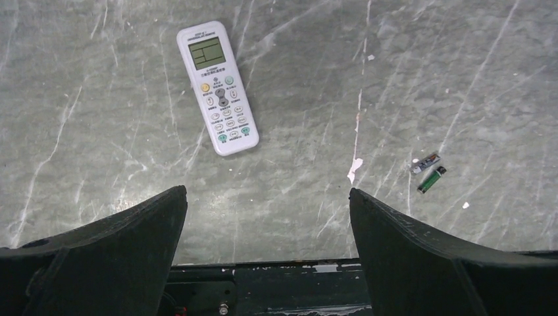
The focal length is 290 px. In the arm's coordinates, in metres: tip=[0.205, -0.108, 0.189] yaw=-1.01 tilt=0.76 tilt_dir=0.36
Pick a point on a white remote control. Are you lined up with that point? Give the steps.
White remote control: pixel (206, 51)
Going straight down, the gripper lands at: (243, 151)
Offset right in the picture ≈ -0.038 m
Offset up in the picture ≈ 0.104 m
Picture right, in the arm's axes = (cos(yaw), sin(yaw)) = (cos(-1.01), sin(-1.01)) = (0.532, -0.847)
Picture up, in the arm's axes = (-sin(yaw), cos(yaw)) = (0.847, 0.532)
Move = offset right * picture right + offset up * picture up = -0.038 * (0.532, -0.847) + 0.104 * (0.847, 0.532) = (0.068, 0.088) m
New position = tip + move = (0.205, -0.108) + (0.068, 0.088) = (0.273, -0.020) m
Distance to move = sqrt(0.068^2 + 0.088^2) = 0.111 m
Lined up (within 0.02 m)? 0.111 >= 0.02, so no
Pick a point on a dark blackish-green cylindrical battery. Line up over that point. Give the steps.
Dark blackish-green cylindrical battery: pixel (433, 178)
Going straight down, the gripper lands at: (243, 151)
Offset right in the picture ≈ 0.242 m
Offset up in the picture ≈ -0.035 m
Picture right, in the arm's axes = (cos(yaw), sin(yaw)) = (cos(-1.01), sin(-1.01)) = (0.532, -0.847)
Picture up, in the arm's axes = (-sin(yaw), cos(yaw)) = (0.847, 0.532)
Move = offset right * picture right + offset up * picture up = 0.242 * (0.532, -0.847) + (-0.035) * (0.847, 0.532) = (0.099, -0.224) m
New position = tip + move = (0.205, -0.108) + (0.099, -0.224) = (0.304, -0.332) m
Distance to move = sqrt(0.099^2 + (-0.224)^2) = 0.245 m
Lined up already (within 0.02 m)? 0.245 >= 0.02, so no
